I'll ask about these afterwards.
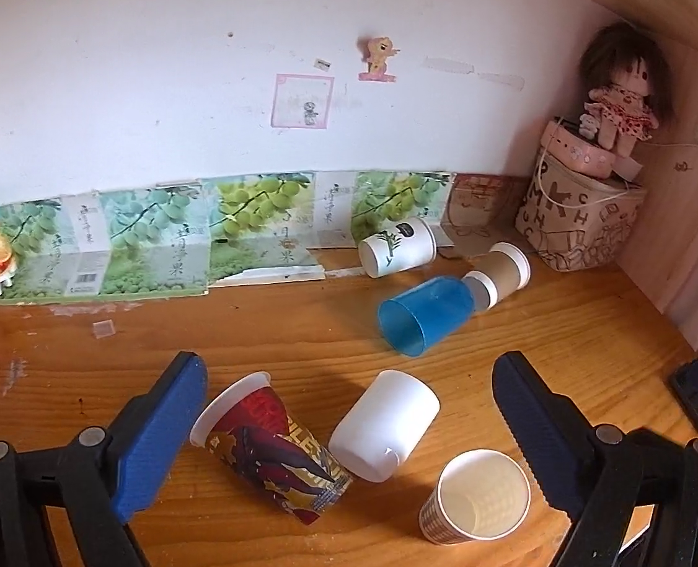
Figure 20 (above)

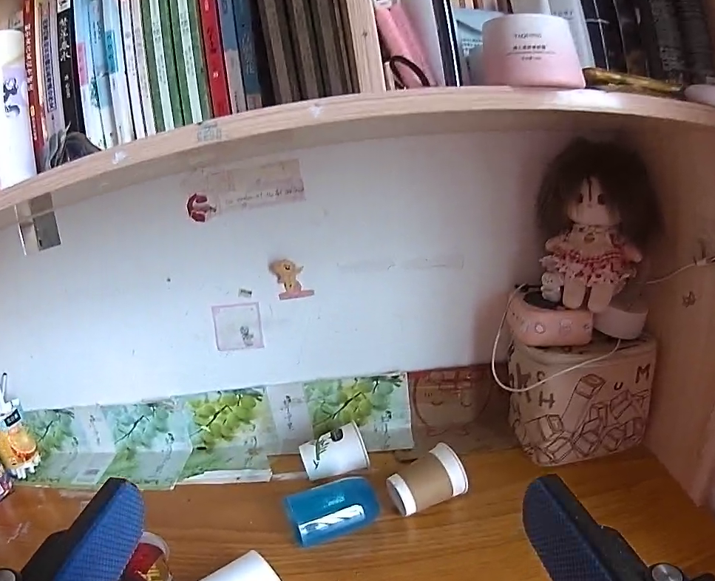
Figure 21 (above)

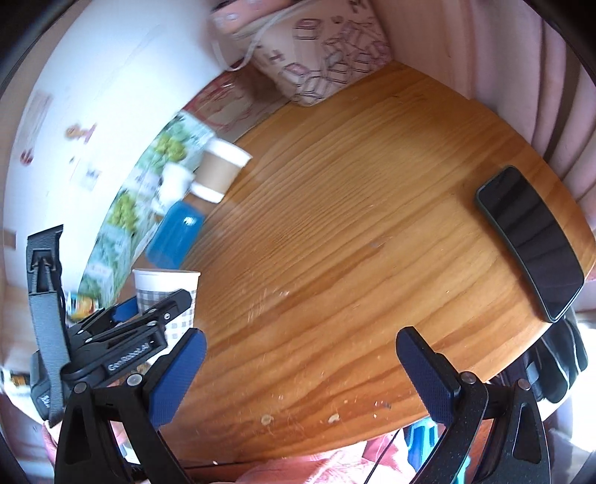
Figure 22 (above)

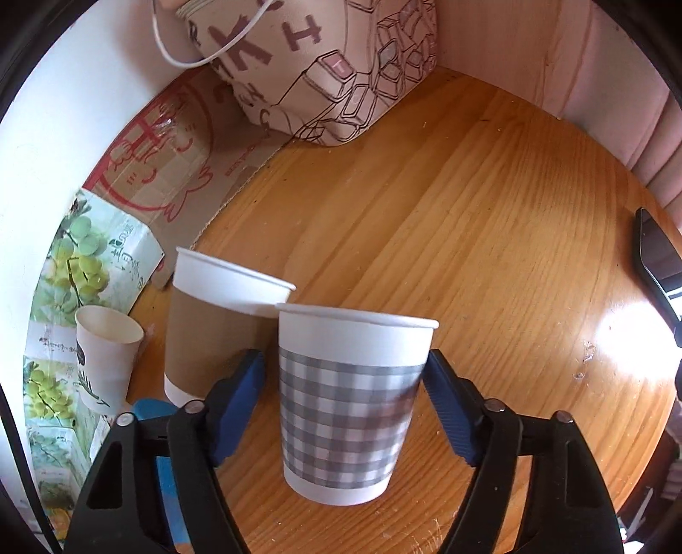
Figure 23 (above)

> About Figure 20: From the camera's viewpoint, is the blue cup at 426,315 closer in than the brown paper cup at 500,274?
yep
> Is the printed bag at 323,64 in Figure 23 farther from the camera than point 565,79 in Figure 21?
nope
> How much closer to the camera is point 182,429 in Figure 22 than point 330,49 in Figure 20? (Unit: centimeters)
11.5 cm
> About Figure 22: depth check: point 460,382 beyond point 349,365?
nope
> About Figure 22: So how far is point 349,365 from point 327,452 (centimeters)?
roughly 10.6 cm
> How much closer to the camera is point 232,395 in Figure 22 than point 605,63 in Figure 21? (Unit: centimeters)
10.1 cm
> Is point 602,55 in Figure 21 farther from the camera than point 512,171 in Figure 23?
yep
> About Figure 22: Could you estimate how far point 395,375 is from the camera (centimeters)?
roughly 17.3 cm
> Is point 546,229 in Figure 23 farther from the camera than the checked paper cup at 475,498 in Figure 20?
nope
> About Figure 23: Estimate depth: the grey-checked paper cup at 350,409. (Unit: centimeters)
roughly 8.2 cm
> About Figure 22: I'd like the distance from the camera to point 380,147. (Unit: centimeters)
roughly 22.9 cm
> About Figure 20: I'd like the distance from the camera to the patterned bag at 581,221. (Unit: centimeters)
roughly 50.0 cm
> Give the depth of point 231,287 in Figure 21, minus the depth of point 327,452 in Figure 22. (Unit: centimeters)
45.0 cm
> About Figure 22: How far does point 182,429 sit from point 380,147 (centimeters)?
roughly 51.1 cm
